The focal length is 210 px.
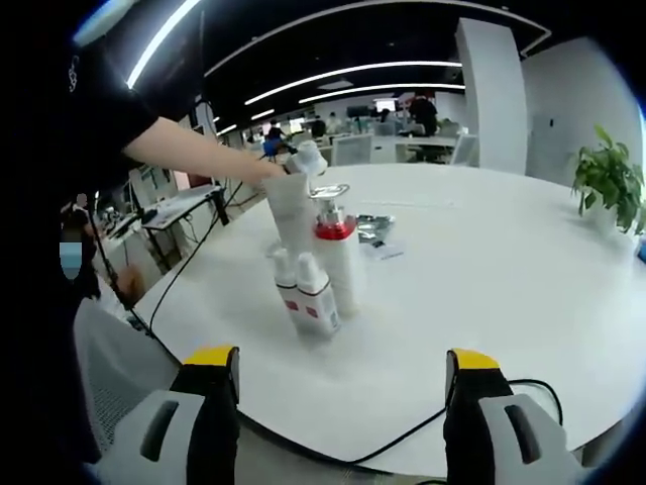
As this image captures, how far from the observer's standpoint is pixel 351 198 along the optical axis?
665 millimetres

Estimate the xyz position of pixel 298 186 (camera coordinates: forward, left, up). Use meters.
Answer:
(0.209, 0.039, 0.067)

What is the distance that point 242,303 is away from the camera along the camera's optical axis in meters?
0.332

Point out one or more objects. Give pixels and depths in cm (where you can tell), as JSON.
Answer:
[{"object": "taller pump bottle", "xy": [336, 252], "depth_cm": 22.0}, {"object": "cable", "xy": [404, 437]}]

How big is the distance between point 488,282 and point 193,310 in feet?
1.716

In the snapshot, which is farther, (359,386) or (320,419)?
(359,386)

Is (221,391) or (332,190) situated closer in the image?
(221,391)

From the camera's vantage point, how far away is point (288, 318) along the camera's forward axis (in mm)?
292

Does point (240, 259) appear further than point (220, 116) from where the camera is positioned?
No

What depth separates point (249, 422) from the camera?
0.164 meters

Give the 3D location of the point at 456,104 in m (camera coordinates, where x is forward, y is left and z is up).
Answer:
(3.874, -3.132, 3.810)

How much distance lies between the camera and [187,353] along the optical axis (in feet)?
0.809

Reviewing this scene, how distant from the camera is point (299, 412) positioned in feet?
0.570

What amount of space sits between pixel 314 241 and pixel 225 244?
432 millimetres

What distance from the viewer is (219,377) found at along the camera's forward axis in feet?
0.223

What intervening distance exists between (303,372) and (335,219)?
17.6 centimetres

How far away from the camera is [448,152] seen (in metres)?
2.418

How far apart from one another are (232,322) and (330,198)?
24.8 cm
